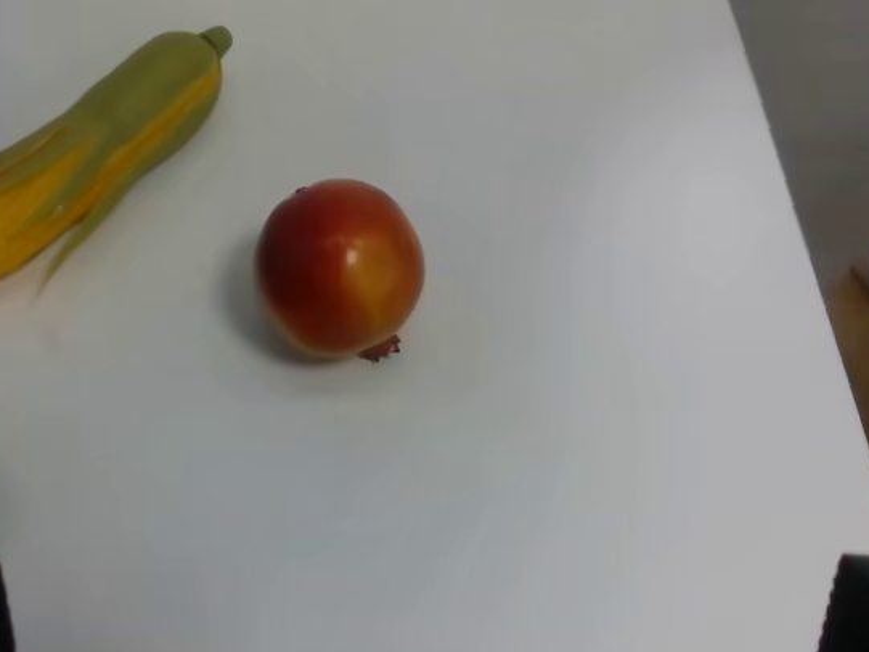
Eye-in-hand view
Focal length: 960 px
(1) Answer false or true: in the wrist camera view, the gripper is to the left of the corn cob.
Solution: False.
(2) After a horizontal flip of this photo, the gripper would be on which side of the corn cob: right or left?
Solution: Left.
